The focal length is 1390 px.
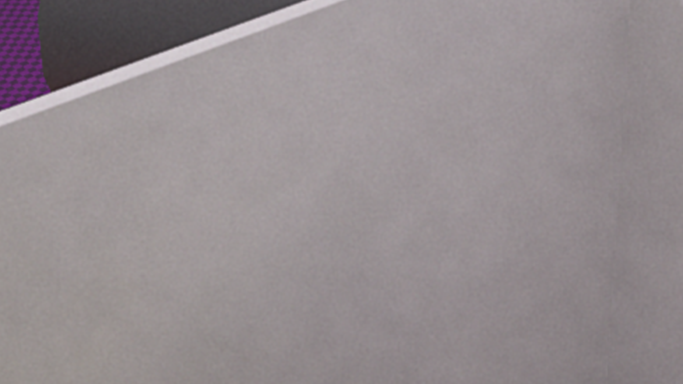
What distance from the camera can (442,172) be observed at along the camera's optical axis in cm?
36.6

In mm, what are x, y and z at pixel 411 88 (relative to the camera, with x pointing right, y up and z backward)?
(17, 26, -344)

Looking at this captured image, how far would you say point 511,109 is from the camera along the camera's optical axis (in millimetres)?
368

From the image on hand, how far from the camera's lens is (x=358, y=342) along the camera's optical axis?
1.259 ft

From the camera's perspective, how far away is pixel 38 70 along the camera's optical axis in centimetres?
215.4

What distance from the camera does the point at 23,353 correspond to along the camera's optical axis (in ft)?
1.06

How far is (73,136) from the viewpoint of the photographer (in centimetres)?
29.9

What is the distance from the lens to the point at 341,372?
1.267ft

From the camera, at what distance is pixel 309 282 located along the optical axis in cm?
36.1

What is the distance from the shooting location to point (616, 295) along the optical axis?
0.44 m

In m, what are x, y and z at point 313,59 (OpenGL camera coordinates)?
(-0.006, 0.031, -0.322)
